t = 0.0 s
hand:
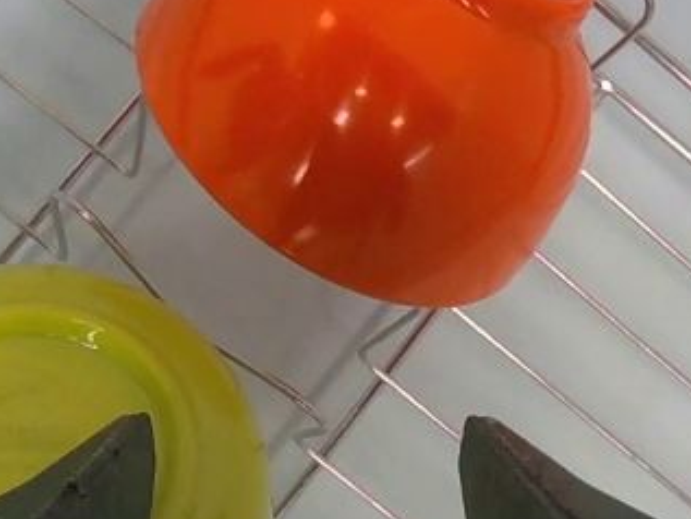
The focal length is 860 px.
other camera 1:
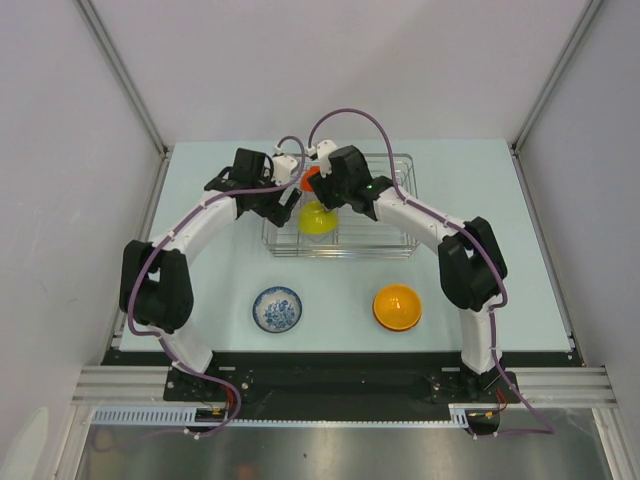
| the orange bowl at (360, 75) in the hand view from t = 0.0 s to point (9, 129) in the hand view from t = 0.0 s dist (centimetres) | 15.1 |
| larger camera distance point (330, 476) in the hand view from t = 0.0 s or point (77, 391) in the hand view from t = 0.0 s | point (330, 476) in the hand view from t = 0.0 s |
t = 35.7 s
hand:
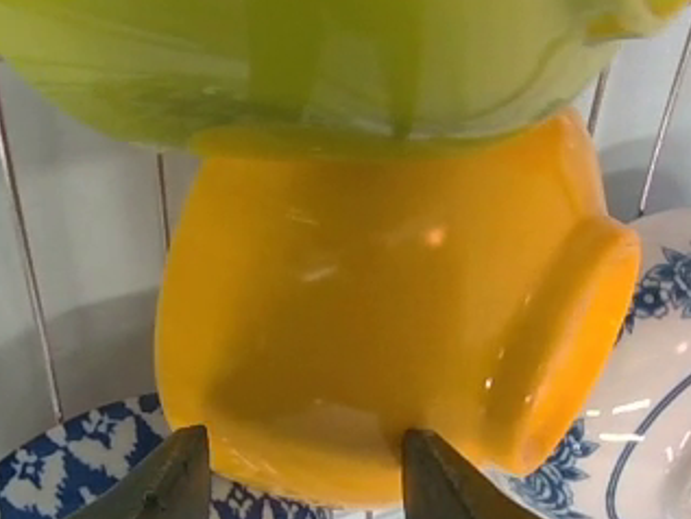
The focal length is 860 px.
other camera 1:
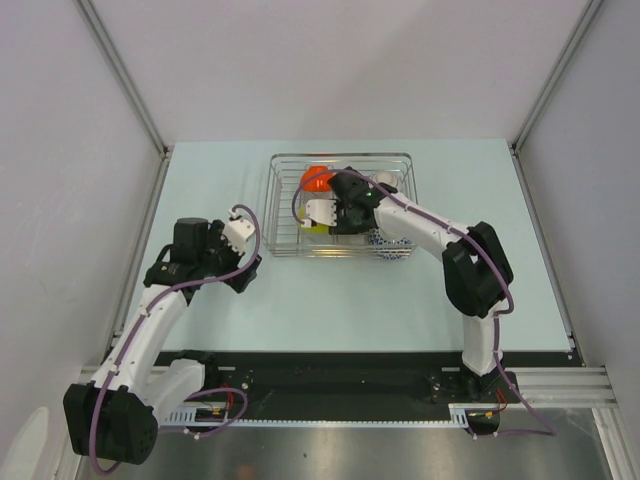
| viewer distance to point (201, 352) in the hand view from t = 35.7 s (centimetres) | 15.1 |
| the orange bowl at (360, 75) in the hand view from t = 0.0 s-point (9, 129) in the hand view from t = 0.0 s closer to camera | orange bowl at (360, 75) in the hand view from t = 0.0 s |
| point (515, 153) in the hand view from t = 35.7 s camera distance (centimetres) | 14.7 |
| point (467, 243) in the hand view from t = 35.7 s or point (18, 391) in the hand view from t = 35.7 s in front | point (467, 243) in the hand view from t = 35.7 s |
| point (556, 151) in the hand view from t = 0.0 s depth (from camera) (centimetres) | 18.9 |
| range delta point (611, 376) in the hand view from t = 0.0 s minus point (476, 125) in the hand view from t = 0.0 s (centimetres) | 11.7 |
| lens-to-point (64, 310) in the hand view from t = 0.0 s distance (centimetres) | 16.7 |
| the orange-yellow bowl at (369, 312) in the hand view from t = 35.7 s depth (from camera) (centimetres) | 14.4 |
